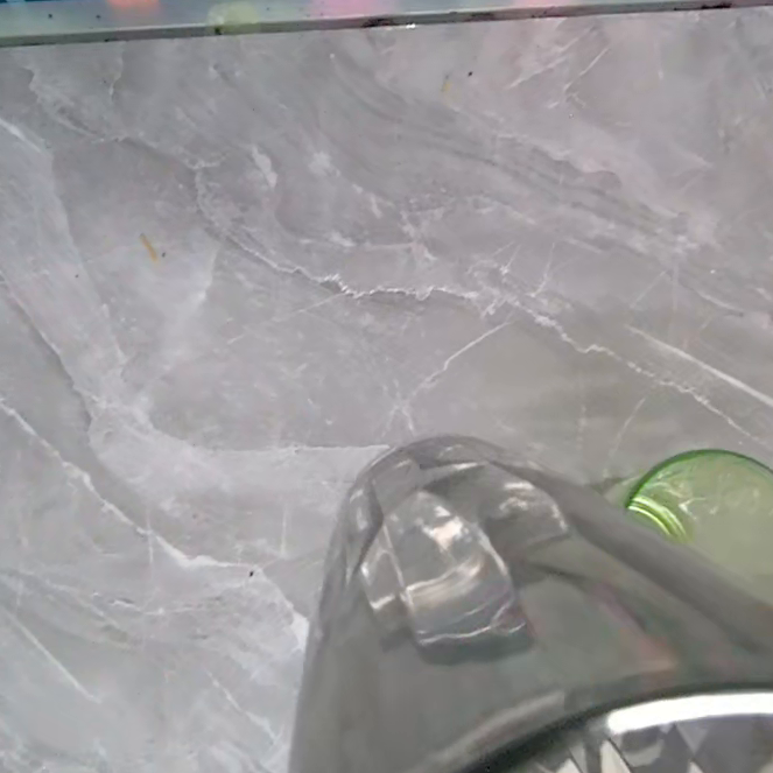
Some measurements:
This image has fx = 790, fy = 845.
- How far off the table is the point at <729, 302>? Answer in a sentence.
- Its height is 0.0 centimetres.
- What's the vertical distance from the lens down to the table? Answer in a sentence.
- The camera is at 40.7 centimetres.
